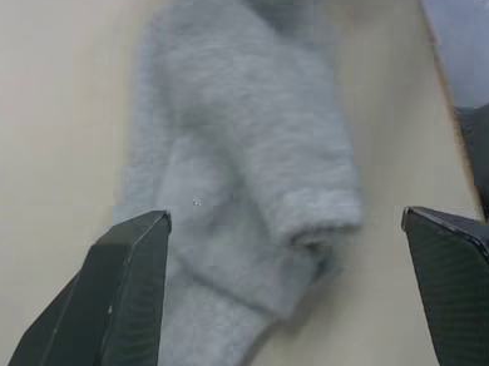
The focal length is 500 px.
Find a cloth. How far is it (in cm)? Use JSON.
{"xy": [242, 151], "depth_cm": 15.6}
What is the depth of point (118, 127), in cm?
19.3
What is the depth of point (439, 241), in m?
0.083
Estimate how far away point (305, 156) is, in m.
0.147
